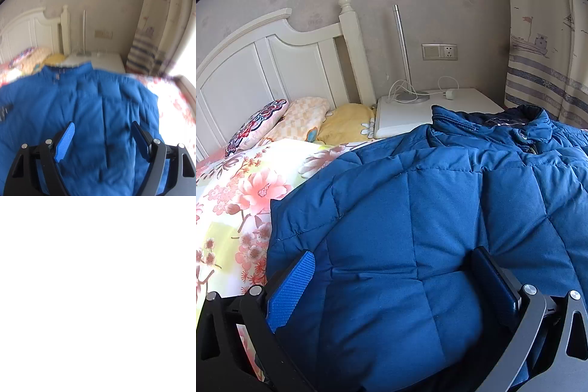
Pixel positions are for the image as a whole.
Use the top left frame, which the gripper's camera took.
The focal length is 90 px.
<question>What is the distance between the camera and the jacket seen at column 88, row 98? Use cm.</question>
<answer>16.1 centimetres.</answer>
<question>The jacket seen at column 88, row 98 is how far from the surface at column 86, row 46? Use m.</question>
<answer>0.847 metres.</answer>
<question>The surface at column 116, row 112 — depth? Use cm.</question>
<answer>13.7 centimetres.</answer>
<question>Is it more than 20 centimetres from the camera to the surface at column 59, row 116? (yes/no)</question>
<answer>No.</answer>
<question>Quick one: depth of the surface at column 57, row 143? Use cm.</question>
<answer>7.0 centimetres.</answer>
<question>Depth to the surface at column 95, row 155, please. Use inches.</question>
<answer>3.8 inches.</answer>
